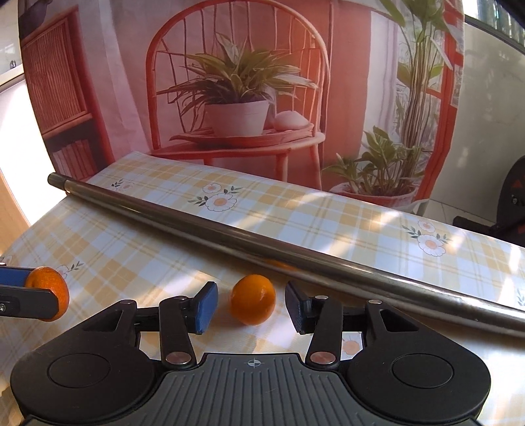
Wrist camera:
(1) What gripper opening do I need for the bright orange mandarin near (252,298)?
Solution: roughly 0.028 m
(2) Estimate how far from the lens the bright orange mandarin near (252,298) is.
Solution: roughly 0.142 m
